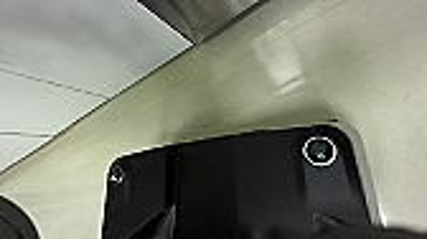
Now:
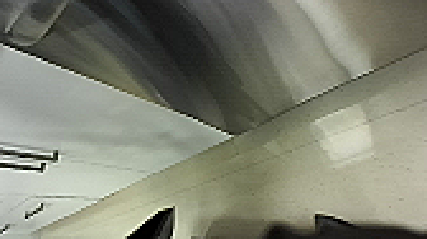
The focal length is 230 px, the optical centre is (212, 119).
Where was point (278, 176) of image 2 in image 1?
[237, 81]
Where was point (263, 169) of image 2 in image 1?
[222, 76]
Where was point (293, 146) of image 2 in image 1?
[251, 50]
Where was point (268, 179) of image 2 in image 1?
[227, 85]
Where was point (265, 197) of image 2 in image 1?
[226, 101]
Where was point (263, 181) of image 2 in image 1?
[223, 88]
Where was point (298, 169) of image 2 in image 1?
[256, 70]
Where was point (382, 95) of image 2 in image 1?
out of view
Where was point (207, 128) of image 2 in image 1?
[164, 28]
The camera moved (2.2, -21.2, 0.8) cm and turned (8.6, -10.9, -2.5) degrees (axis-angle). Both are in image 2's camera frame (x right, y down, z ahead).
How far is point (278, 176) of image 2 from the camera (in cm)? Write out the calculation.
Match in image 1: (237, 81)
Lens distortion: small
Without the rotation = (237, 81) rotated by (-8.6, 10.9, 2.5) degrees = (283, 117)
Parallax in y = 117 − 176 = -59 px
Pixels from centre = 117 − 119 = -2 px
Depth = (focal length × move down − pixels from centre × move ahead) / parallax = (230 × (-21.2) − (-2) × 0.8) / (-59) = (-4876 − (-1.6)) / (-59) = -4874.4 / (-59) = 82.6 cm
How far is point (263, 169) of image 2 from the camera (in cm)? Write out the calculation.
Match in image 1: (222, 76)
Lens distortion: small
Without the rotation = (222, 76) rotated by (-8.6, 10.9, 2.5) degrees = (267, 112)
Parallax in y = 112 − 169 = -57 px
Pixels from centre = 112 − 119 = -7 px
Depth = (focal length × move down − pixels from centre × move ahead) / parallax = (230 × (-21.2) − (-7) × 0.8) / (-57) = (-4876 − (-5.6)) / (-57) = -4870.4 / (-57) = 85.4 cm
